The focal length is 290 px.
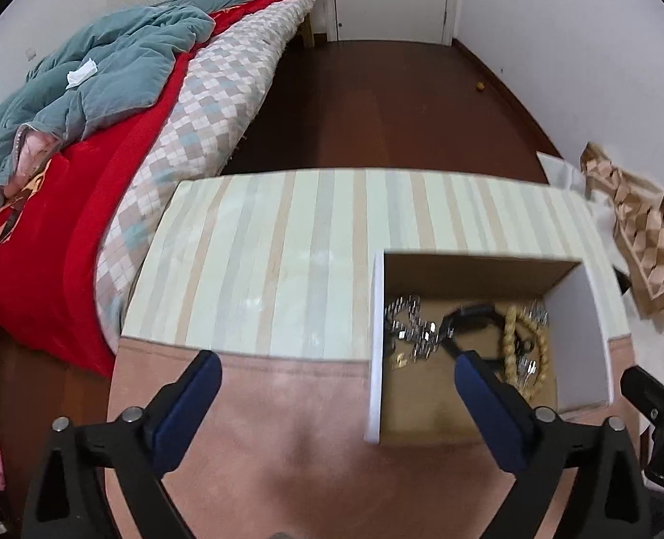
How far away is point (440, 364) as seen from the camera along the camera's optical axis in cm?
21.9

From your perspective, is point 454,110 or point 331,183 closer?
point 331,183

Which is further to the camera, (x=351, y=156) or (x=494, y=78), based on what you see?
(x=494, y=78)

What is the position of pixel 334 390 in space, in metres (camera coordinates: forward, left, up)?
(0.217, -0.002, -0.096)

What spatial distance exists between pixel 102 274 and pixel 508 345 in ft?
1.289

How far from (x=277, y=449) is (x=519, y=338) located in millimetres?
217

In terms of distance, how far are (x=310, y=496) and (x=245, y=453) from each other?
2.44 inches

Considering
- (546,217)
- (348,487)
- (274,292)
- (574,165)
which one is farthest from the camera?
(574,165)

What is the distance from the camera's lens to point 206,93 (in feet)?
1.421

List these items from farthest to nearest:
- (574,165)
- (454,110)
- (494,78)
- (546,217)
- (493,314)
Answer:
(494,78)
(454,110)
(574,165)
(546,217)
(493,314)

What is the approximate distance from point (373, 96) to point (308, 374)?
1359 mm

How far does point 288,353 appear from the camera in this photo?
23.4 cm

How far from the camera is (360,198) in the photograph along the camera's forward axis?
0.307 metres

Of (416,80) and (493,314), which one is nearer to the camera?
(493,314)

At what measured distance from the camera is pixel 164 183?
0.319 metres

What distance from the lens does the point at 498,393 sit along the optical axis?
7.8cm

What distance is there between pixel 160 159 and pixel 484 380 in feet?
1.398

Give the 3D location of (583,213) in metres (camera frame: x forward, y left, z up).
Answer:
(0.284, -0.341, 0.076)

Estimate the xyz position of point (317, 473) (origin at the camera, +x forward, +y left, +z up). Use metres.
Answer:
(0.185, 0.012, -0.156)

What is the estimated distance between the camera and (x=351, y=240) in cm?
28.2

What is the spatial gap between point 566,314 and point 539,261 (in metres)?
0.067

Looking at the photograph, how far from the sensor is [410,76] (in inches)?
51.90

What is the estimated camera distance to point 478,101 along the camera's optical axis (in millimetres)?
1191
